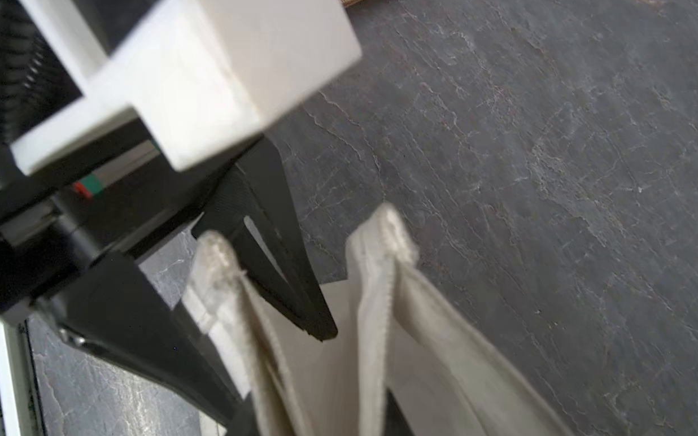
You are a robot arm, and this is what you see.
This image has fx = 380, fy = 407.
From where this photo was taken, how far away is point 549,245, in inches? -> approximately 13.4 inches
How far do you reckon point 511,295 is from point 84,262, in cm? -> approximately 30.8 centimetres
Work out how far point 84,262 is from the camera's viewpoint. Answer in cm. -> approximately 9.8 centimetres
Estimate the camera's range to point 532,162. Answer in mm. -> approximately 354 millimetres
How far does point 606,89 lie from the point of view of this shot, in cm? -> approximately 38.4 centimetres
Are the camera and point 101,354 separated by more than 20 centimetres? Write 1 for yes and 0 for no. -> 0
